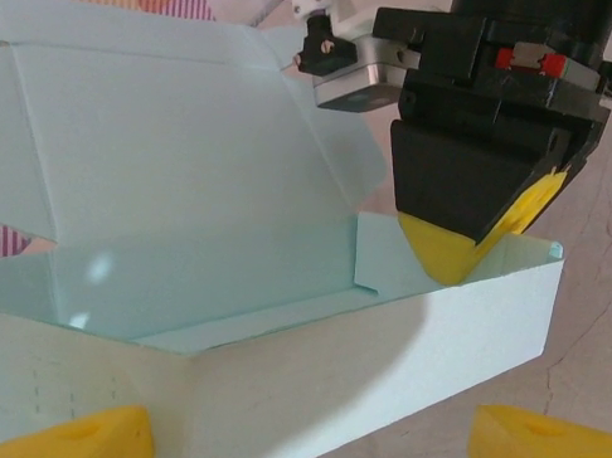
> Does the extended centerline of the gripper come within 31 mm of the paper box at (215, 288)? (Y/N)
N
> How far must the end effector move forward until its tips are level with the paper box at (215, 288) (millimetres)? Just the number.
110
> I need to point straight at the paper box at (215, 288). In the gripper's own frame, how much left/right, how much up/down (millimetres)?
left 38, down 34
